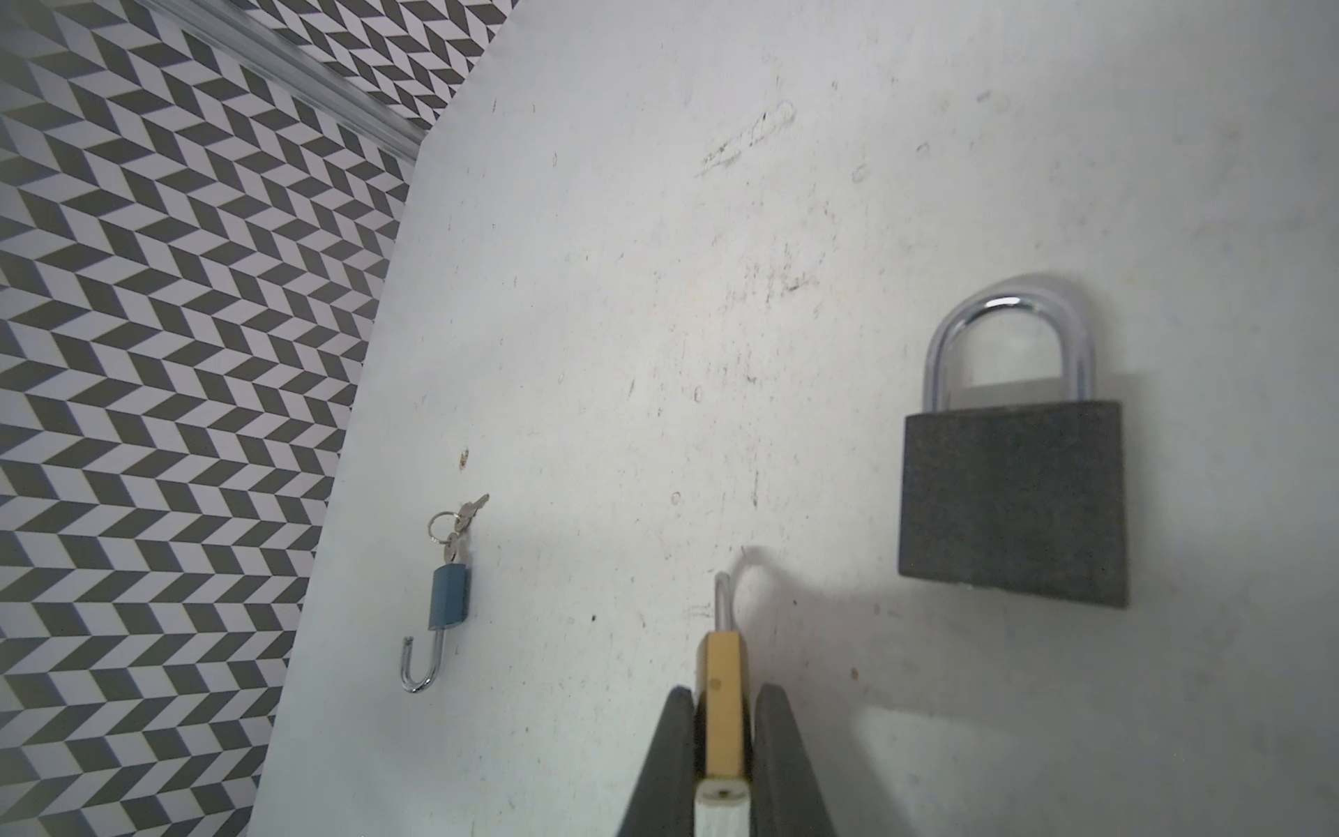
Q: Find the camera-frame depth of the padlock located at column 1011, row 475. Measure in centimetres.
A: roughly 7.4 centimetres
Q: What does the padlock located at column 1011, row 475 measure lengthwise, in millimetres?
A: roughly 52 millimetres
